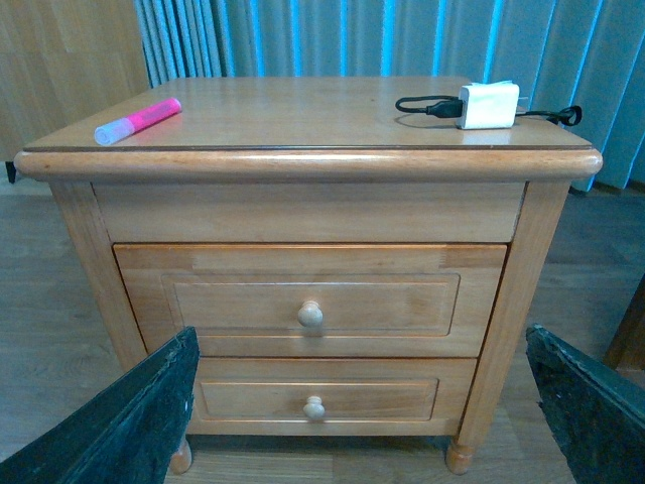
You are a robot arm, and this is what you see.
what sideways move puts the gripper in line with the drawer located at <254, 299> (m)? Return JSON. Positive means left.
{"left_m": 0.078}
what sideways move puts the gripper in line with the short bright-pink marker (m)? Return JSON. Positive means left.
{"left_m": 0.182}
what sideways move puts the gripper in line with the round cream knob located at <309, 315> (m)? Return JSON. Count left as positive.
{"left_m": 0.022}
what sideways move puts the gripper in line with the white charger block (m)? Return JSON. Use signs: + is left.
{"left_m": -0.135}
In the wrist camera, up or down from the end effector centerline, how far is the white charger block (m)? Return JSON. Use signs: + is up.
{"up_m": 0.004}
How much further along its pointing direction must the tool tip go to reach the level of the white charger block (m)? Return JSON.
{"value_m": 0.286}
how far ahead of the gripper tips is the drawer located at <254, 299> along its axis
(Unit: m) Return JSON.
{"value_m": 0.247}
